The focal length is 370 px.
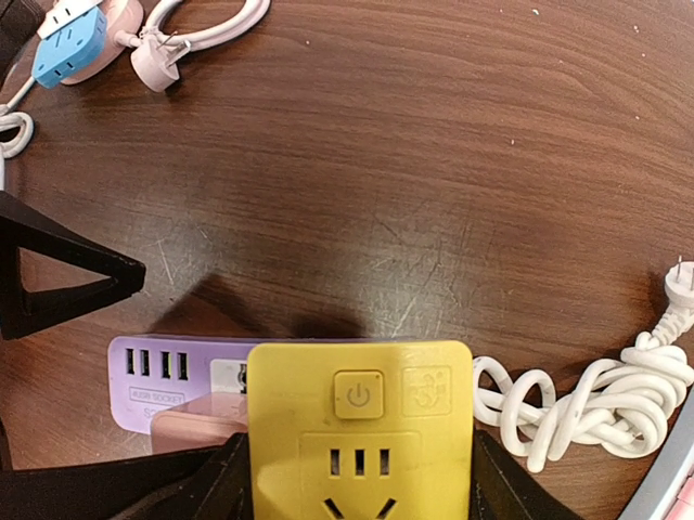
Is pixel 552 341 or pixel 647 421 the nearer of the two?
pixel 647 421

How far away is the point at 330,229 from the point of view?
0.638ft

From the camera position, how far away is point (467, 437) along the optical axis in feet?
0.277

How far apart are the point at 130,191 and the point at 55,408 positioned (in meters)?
0.160

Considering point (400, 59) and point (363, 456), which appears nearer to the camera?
point (363, 456)

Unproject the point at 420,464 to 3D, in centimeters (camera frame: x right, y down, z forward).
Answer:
(1.7, 5.3, 8.3)

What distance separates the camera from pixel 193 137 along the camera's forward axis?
21.0 centimetres

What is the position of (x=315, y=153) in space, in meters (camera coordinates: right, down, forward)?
(-0.021, -0.059, 0.203)

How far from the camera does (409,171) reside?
19.9cm

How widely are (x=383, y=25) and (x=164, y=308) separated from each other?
232 millimetres

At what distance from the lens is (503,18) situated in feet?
0.722

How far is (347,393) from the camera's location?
0.285ft

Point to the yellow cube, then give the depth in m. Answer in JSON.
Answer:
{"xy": [358, 423], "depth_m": 0.086}

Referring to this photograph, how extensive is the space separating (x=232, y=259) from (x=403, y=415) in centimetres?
13.8

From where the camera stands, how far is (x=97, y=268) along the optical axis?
12.9 centimetres

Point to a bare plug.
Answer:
(679,284)

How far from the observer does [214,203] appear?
200 millimetres

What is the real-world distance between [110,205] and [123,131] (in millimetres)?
56

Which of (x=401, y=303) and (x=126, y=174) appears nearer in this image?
(x=401, y=303)
